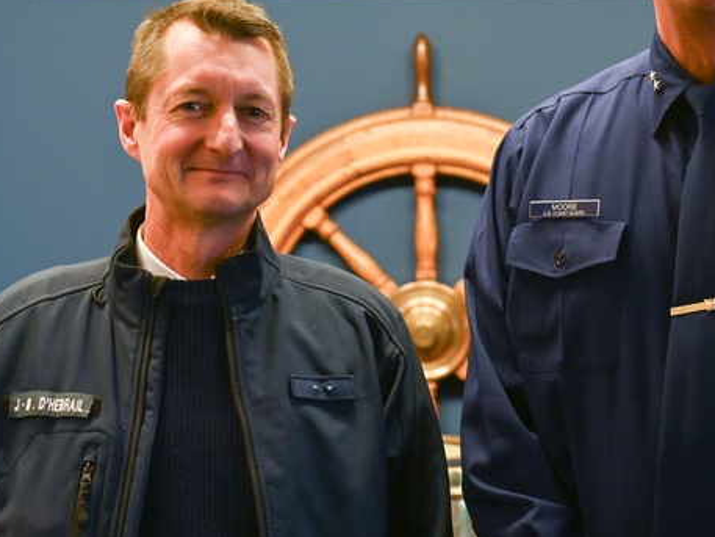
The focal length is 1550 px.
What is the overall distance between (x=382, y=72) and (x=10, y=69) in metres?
0.77

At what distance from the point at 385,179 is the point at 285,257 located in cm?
137

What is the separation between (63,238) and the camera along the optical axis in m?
3.27

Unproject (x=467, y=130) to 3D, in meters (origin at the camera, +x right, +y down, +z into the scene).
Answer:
(0.22, -0.28, 3.13)

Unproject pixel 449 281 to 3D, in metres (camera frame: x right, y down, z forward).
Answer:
(0.19, 0.03, 3.21)

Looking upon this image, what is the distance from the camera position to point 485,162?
10.2ft

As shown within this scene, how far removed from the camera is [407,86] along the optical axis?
322 cm

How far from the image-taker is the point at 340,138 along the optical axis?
315 cm

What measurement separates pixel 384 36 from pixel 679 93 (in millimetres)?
1581

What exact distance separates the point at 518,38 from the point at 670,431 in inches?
68.6

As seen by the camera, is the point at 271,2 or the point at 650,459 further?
the point at 271,2

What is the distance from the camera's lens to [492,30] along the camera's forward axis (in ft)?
10.5

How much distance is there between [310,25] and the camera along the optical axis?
323cm

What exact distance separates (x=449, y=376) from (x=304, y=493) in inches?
59.3

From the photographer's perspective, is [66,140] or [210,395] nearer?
[210,395]

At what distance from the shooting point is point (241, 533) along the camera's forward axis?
5.39 ft

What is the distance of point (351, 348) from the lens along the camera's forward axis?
1.75 meters

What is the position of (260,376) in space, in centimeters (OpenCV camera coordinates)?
(-11, 12, 169)

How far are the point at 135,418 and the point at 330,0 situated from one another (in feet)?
5.67

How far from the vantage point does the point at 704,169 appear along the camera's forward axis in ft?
5.40

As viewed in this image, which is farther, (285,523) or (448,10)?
(448,10)
